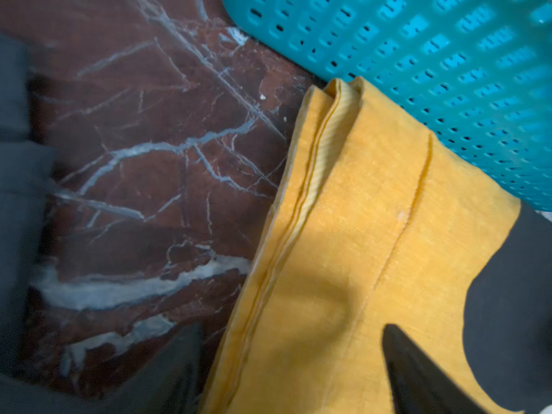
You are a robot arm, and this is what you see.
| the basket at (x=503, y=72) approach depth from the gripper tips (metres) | 0.037 |
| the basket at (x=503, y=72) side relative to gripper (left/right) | right |
